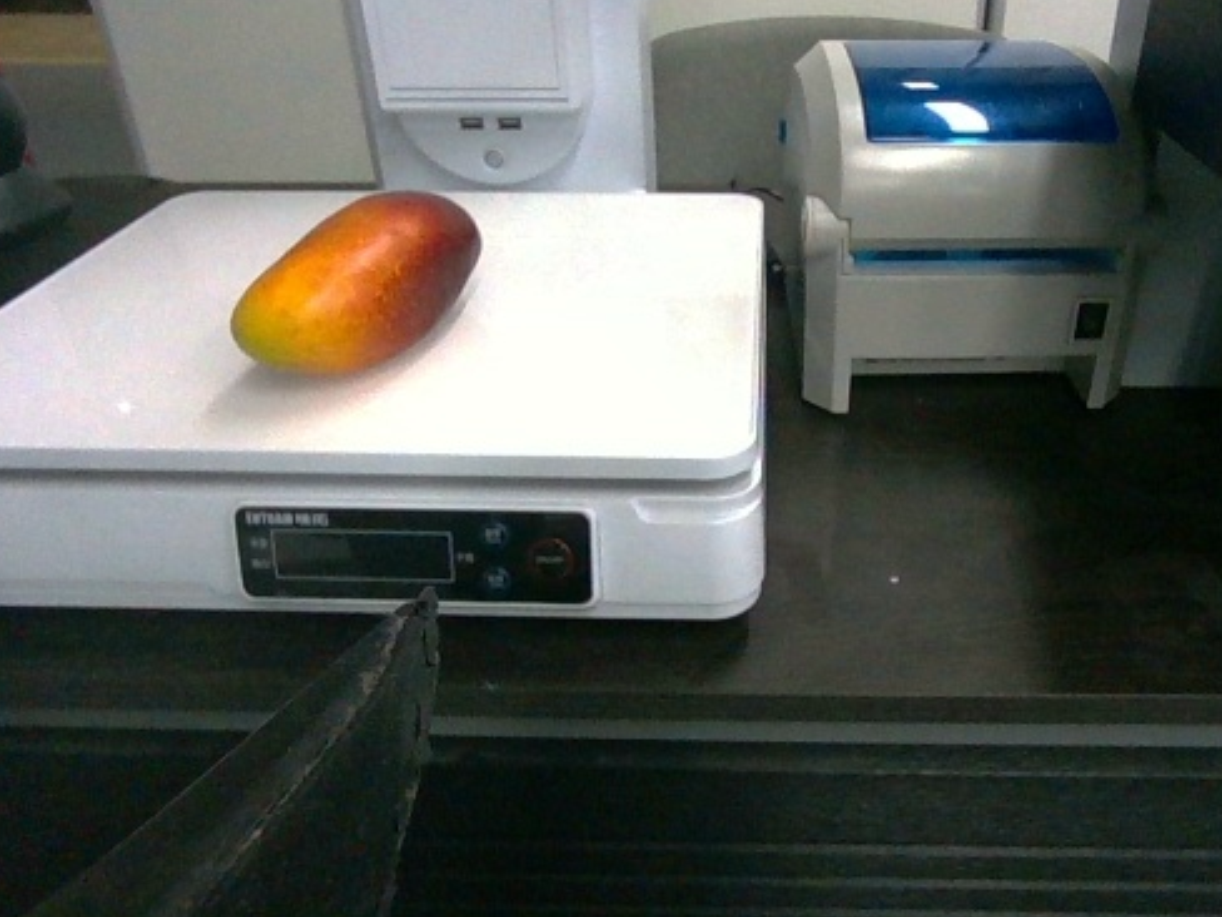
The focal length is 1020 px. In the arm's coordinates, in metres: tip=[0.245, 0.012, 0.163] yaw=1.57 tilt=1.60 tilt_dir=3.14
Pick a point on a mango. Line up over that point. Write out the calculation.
Mango: pixel (354, 281)
Spot straight below the gripper: below the picture
Gap right in the picture ≈ -0.160 m
Gap up in the picture ≈ 0.280 m
Picture right, in the arm's axes = (cos(yaw), sin(yaw)) = (cos(1.57), sin(1.57)) = (0.001, 1.000)
Picture up, in the arm's axes = (-sin(yaw), cos(yaw)) = (-1.000, 0.001)
Move = gap right * picture right + gap up * picture up = -0.160 * (0.001, 1.000) + 0.280 * (-1.000, 0.001) = (-0.280, -0.160) m
Target = tip + move = (0.245, 0.012) + (-0.280, -0.160) = (-0.035, -0.148) m
Length of the move = sqrt((-0.280)^2 + (-0.160)^2) = 0.322 m
Lined up to begin with (within 0.02 m)? 0.322 >= 0.02, so no
